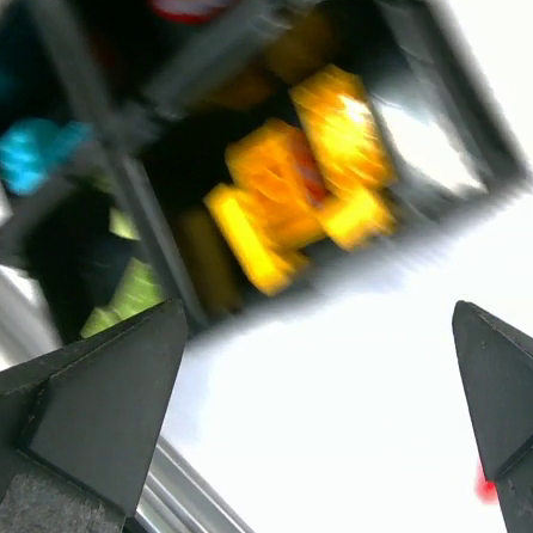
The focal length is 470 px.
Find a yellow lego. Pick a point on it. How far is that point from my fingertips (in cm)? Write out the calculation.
Where the fingertips would meet: at (316, 312), depth ≈ 14.9 cm
Yellow lego: at (331, 100), depth ≈ 25.8 cm
Forward = object depth − fingertip depth = 25.8 − 14.9 = 10.9 cm
Right of the fingertips ≈ 0.4 cm
Down from the fingertips ≈ -10.3 cm
Straight-line distance = √(forward² + right² + down²) = √(10.9² + 0.4² + (-10.3)²) = 15.0 cm
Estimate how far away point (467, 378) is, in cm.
13.3
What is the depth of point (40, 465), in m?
0.08
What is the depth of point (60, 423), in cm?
8.3
